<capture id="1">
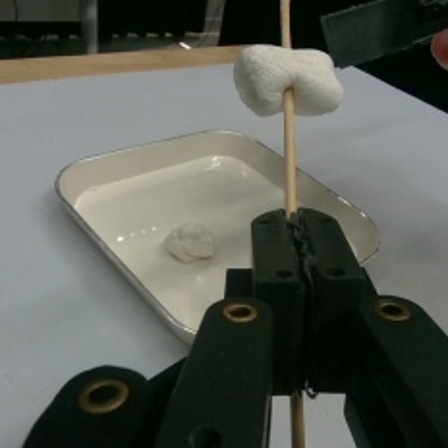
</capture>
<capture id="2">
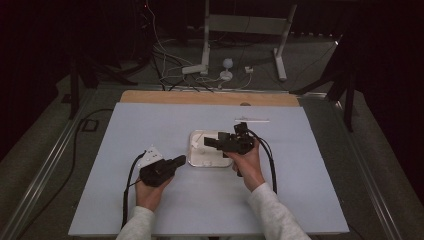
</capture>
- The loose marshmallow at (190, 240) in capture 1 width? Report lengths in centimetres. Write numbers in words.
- three centimetres
